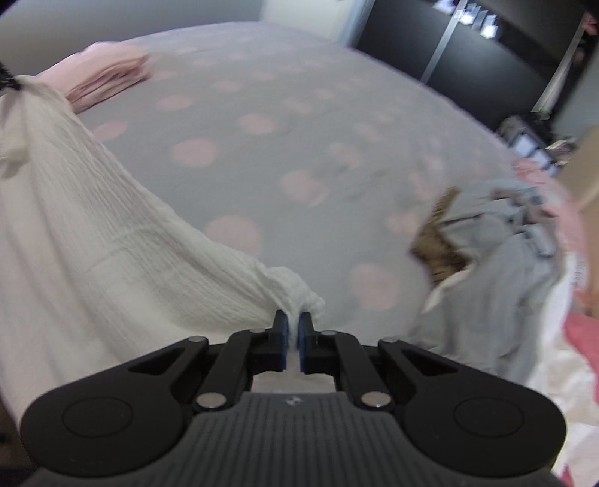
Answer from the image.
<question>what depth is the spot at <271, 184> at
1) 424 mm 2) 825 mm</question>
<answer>1</answer>
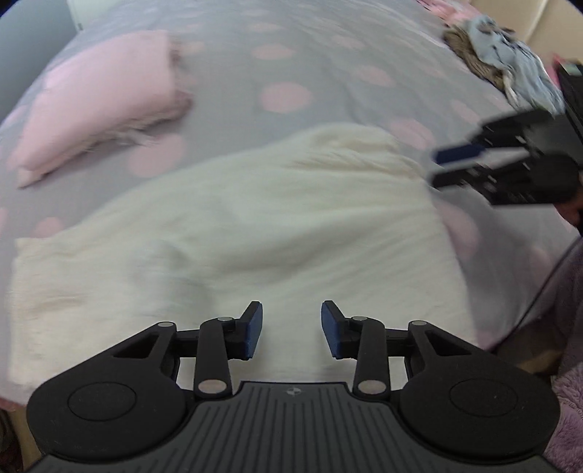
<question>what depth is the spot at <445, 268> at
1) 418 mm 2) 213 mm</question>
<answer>2</answer>
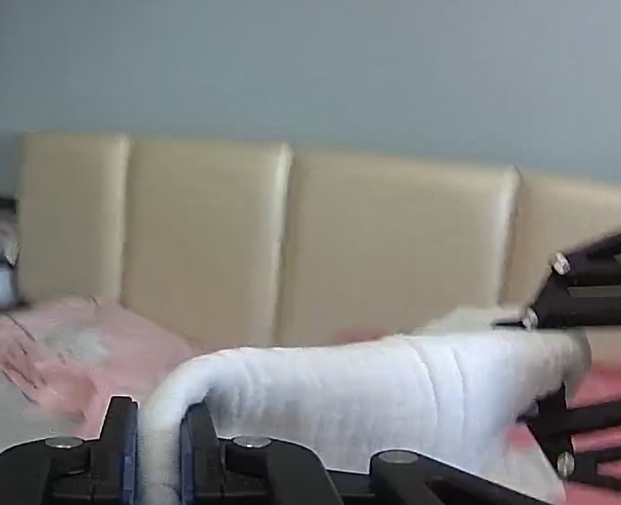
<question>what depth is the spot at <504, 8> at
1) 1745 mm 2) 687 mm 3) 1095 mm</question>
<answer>3</answer>
